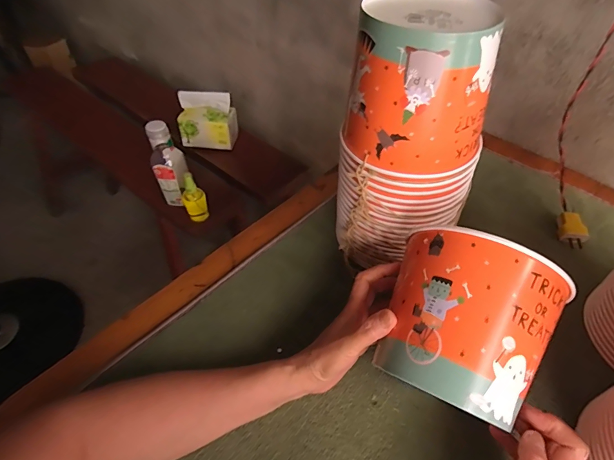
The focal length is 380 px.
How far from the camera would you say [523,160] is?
676 millimetres

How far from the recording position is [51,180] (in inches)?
59.77

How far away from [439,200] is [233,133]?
29.31 inches

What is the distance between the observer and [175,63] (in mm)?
1541

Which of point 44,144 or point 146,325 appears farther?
point 44,144

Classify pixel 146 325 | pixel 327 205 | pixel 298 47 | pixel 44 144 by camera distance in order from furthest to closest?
pixel 44 144, pixel 298 47, pixel 327 205, pixel 146 325

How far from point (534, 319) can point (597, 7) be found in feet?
1.74

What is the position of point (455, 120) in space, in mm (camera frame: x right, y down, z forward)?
(142, -104, 344)

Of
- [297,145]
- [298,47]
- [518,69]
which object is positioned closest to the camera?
[518,69]

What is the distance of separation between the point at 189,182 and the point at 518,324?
0.68 metres

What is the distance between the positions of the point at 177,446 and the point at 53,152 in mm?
1465

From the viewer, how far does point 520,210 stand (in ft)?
1.90

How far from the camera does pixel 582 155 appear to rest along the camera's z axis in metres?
0.64

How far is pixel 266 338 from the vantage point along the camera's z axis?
0.45m

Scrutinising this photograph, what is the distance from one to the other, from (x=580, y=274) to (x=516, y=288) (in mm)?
300

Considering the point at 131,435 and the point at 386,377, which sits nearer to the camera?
the point at 131,435

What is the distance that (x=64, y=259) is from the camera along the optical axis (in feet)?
4.76

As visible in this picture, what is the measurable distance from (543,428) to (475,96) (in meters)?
0.29

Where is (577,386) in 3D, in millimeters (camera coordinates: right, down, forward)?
(309, 179, 399)

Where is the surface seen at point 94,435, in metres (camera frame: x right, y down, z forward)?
(-0.174, 0.171, 0.332)

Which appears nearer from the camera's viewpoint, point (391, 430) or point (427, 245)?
point (427, 245)

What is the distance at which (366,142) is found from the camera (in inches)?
14.98

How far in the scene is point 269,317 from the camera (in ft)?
1.51
